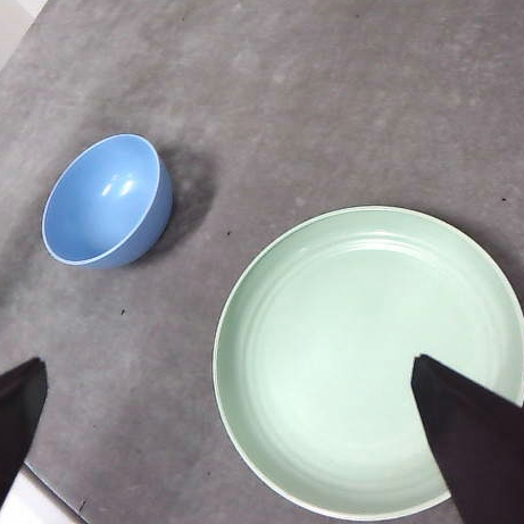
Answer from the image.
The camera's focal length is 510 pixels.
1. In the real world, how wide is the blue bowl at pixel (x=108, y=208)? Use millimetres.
132
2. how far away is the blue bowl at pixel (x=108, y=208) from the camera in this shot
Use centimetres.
52.2
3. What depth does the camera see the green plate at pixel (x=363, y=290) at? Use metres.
0.362
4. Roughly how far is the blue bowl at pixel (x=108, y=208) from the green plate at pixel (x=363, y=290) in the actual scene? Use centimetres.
27.9
